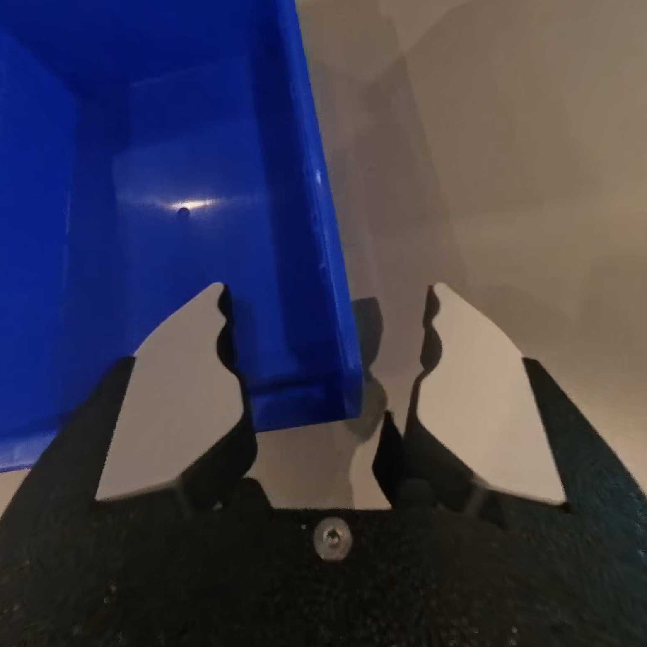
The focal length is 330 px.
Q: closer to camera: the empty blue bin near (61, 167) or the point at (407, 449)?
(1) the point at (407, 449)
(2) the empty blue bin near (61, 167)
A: 1
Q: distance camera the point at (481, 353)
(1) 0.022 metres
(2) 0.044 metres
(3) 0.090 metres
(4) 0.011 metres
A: 3
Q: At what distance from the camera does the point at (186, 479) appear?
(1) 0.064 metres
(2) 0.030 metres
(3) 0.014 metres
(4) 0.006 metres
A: 1
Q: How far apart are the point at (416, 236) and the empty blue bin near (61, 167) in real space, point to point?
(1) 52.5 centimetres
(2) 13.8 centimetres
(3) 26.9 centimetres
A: 3
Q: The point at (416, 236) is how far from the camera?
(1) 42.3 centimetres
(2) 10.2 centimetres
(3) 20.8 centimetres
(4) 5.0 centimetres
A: 3
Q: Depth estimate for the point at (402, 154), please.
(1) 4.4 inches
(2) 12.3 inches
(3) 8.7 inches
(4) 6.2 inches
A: 3
